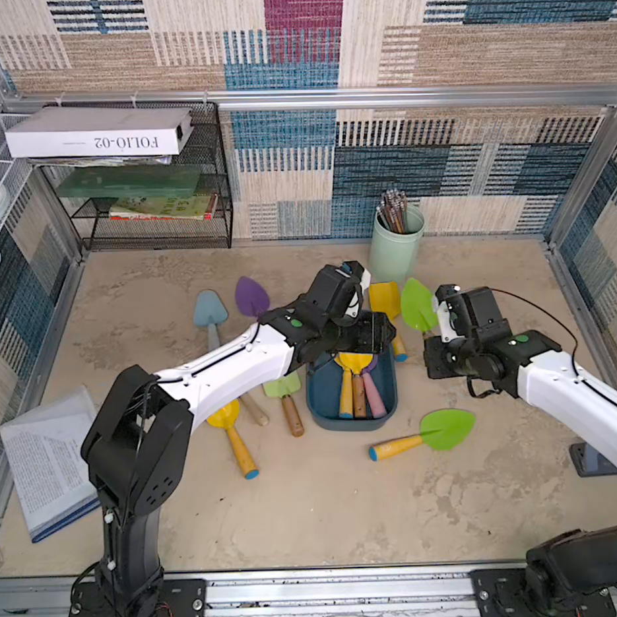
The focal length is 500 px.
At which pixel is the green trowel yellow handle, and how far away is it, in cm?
(442, 429), 92.8 cm
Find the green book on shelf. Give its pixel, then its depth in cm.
(80, 183), 100.7 cm
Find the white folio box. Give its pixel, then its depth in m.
(158, 132), 0.800 m
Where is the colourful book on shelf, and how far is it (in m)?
(186, 207), 1.026 m
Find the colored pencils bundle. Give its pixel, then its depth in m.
(392, 207), 1.052 m
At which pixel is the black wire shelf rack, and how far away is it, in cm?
(183, 202), 103.8 cm
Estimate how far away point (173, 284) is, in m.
1.16
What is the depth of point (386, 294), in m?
1.11
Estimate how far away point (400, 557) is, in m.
0.79
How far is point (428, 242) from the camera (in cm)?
123.7
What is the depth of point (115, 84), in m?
0.94
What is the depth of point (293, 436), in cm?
89.7
